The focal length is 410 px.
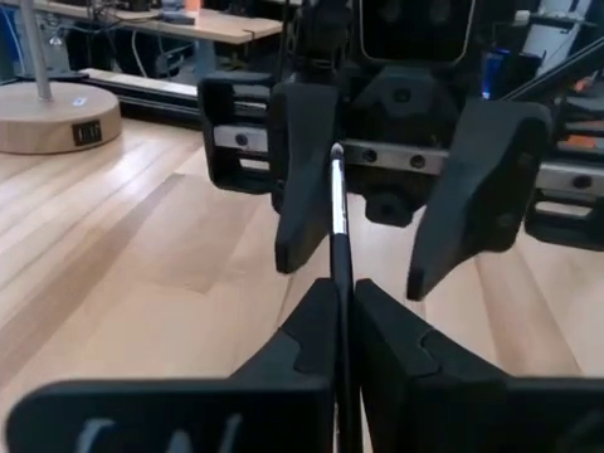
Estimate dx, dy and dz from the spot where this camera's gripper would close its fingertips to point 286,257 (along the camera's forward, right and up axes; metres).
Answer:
(0.015, -0.016, 0.011)

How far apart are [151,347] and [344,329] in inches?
6.21

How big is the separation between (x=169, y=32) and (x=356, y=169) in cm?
165.0

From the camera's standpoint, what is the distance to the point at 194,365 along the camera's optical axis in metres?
0.210

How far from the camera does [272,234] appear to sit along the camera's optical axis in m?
0.321

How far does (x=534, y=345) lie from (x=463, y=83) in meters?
0.177

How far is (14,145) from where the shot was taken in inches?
14.79

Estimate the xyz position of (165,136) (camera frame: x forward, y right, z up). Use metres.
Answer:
(0.460, -0.153, 0.101)

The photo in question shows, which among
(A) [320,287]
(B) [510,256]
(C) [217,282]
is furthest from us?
(B) [510,256]

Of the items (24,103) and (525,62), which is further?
(525,62)

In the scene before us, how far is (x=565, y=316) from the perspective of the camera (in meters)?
0.279

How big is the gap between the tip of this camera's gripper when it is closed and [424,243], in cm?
2.9

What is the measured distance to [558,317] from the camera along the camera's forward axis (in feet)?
0.908

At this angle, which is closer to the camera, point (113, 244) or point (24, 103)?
point (113, 244)

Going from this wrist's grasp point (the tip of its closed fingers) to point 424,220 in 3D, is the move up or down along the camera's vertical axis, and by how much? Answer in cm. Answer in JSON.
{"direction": "up", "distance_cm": 2.2}

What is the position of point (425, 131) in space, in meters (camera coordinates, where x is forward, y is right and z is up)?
(0.167, 0.051, 0.039)

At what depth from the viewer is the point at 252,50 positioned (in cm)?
175.3

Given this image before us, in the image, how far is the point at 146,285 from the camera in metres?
0.255

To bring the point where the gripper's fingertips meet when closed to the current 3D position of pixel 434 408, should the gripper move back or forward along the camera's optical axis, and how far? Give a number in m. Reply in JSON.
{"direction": "back", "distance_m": 0.057}

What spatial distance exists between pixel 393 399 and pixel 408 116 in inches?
5.00

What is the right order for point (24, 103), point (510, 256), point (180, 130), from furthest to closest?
point (180, 130)
point (24, 103)
point (510, 256)

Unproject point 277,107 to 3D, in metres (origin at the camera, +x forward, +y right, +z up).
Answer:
(0.161, -0.010, 0.047)

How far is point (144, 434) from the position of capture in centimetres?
3.5

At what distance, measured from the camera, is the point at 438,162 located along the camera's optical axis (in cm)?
16.5

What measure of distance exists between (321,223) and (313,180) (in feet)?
0.050

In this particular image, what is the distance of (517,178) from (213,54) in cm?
196.9

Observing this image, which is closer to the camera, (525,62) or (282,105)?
(282,105)
